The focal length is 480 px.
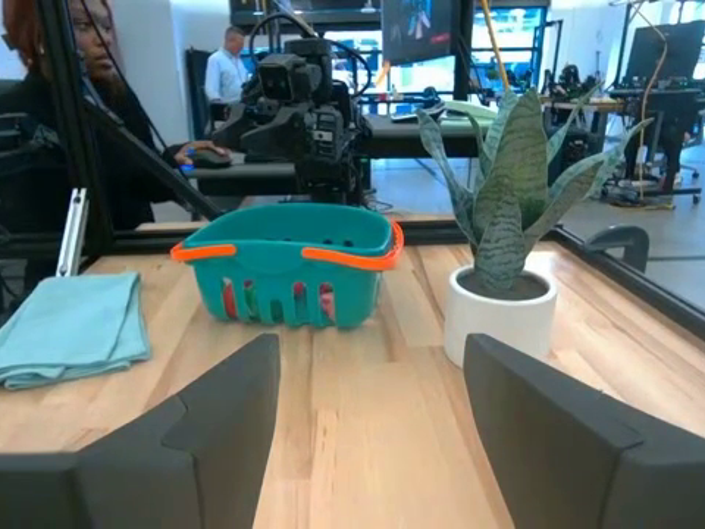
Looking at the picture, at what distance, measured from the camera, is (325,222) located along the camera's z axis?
0.612 meters

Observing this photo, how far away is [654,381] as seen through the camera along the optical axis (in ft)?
1.379

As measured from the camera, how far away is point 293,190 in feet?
3.523

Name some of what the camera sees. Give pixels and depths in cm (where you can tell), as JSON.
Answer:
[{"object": "person", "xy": [129, 115]}, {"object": "tupperware", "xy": [287, 265], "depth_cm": 46.4}]

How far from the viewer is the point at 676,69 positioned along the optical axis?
3.633 meters

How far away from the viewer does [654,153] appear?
407.9cm

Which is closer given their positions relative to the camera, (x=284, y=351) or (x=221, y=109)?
(x=284, y=351)

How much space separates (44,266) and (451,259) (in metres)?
0.650

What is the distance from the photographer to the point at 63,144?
0.669 metres

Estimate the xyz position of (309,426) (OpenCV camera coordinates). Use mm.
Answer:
(-34, 125, 365)

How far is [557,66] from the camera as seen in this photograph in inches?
185.14

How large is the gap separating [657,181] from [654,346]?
4397mm

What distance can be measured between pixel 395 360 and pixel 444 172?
17.9cm

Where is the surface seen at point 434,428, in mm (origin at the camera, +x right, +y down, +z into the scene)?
(62, 124, 363)

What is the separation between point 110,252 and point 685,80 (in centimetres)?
428.4

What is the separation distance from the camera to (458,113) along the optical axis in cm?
106.9

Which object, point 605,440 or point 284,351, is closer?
point 605,440

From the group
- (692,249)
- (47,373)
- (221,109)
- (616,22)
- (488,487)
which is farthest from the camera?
(616,22)
